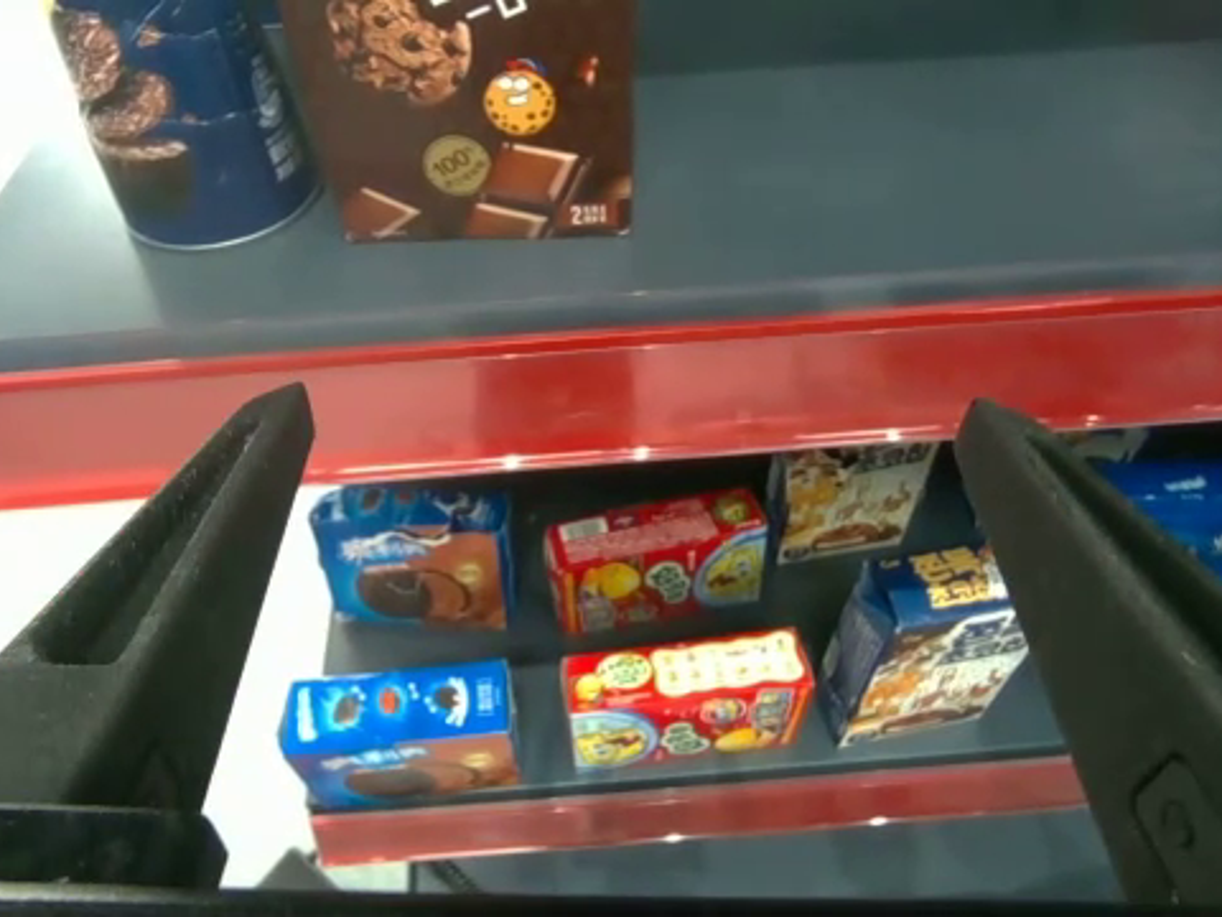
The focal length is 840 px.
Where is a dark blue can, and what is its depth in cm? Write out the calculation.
Position in the image: (179, 90)
Endpoints: (93, 141), (276, 76)
Span in the image = √((276 - 93)² + (141 - 76)²) = 194 px
True span ≈ 5.6 cm
Distance = focal length × true span / span in the image = 840 × 5.6 / 194 = 24.2 cm
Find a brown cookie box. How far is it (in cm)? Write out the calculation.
Position in the image: (395, 92)
Endpoints: (309, 120), (632, 120)
Span in the image = 632 - 309 = 323 px
True span ≈ 9.0 cm
Distance = focal length × true span / span in the image = 840 × 9.0 / 323 = 23.4 cm
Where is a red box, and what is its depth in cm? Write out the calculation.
Position in the image: (650, 561)
Endpoints: (550, 580), (765, 542)
Span in the image = √((765 - 550)² + (580 - 542)²) = 218 px
True span ≈ 14.6 cm
Distance = focal length × true span / span in the image = 840 × 14.6 / 218 = 56.3 cm
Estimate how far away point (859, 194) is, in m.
0.26
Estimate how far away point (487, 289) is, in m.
0.24
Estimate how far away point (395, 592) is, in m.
0.57
